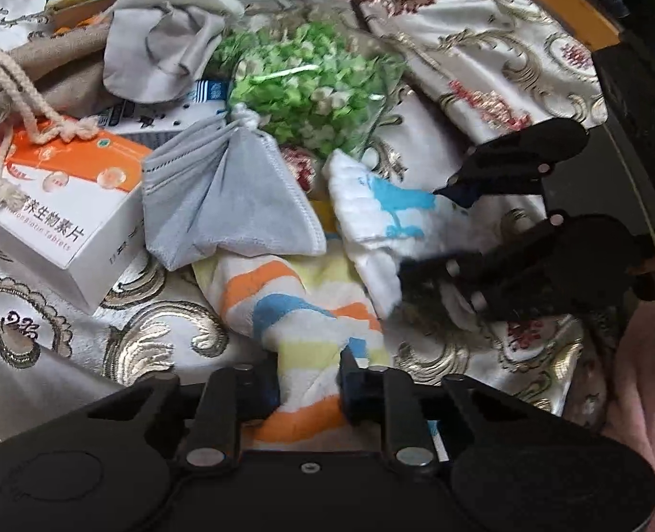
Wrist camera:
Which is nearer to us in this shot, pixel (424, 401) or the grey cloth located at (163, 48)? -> pixel (424, 401)
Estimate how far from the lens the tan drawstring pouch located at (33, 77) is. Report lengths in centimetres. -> approx. 12.8 centimetres
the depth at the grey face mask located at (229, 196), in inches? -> approx. 6.3 inches
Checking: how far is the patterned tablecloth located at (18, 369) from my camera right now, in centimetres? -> approx. 10.4 centimetres
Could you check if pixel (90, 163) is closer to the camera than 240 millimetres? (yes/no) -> yes
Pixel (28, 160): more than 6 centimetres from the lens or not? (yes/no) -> yes
